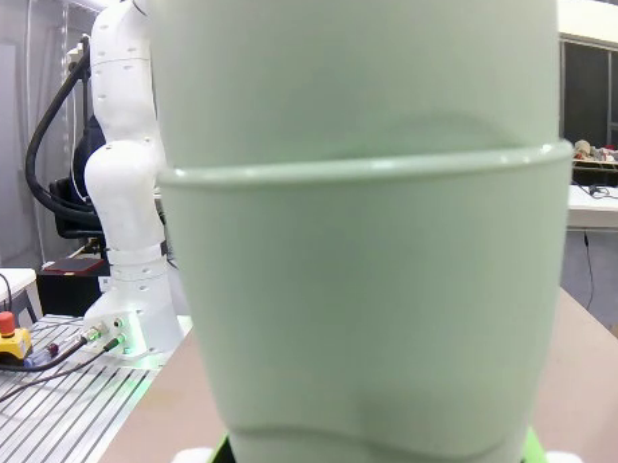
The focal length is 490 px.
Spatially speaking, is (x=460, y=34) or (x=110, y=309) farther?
(x=110, y=309)

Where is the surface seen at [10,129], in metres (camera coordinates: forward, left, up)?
(3.294, 2.410, 0.836)

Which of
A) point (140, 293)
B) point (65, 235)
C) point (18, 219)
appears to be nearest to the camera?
point (140, 293)

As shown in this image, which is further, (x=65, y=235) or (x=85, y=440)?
(x=65, y=235)

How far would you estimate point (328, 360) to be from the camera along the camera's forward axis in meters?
0.068

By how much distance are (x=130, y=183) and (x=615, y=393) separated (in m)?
0.748

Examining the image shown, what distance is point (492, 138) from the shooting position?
0.059 metres

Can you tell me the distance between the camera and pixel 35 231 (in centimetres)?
380.9

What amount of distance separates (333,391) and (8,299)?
1094mm

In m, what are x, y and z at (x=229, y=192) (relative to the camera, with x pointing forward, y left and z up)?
(0.064, 0.011, 0.005)

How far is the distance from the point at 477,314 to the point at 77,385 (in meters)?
0.849

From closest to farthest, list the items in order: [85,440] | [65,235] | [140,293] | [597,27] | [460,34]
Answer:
1. [460,34]
2. [85,440]
3. [140,293]
4. [65,235]
5. [597,27]

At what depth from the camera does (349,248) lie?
0.061 meters

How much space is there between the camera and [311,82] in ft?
0.189

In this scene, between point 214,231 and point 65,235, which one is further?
point 65,235

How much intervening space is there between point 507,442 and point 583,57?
6866 mm

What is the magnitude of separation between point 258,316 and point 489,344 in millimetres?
35

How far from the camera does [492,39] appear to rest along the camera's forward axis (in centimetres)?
5.6

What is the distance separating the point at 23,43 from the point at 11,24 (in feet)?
0.732

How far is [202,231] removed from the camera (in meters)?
0.069

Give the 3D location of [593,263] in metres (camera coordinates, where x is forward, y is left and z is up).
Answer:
(3.700, -2.483, -0.264)

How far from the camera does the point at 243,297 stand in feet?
0.226

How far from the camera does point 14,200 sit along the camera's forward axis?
3.438 metres
